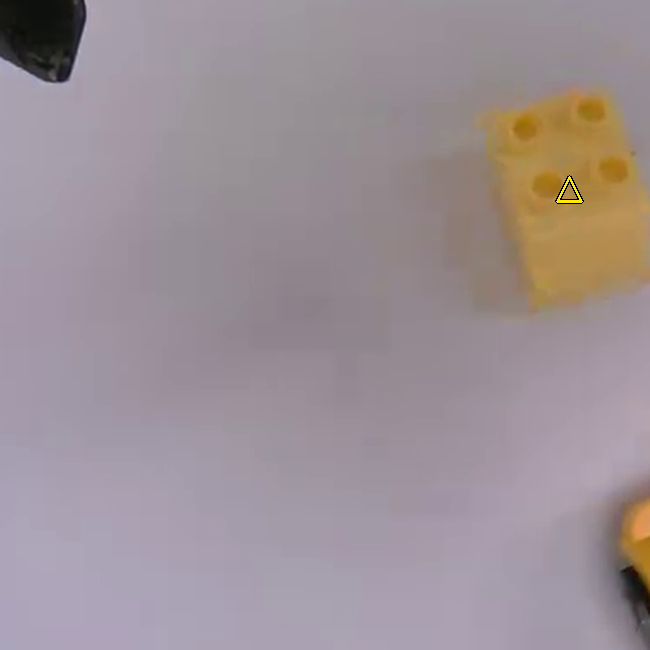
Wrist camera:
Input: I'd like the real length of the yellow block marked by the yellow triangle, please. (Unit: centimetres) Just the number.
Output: 5.0
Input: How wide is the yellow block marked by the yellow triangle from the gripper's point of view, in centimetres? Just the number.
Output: 3.3
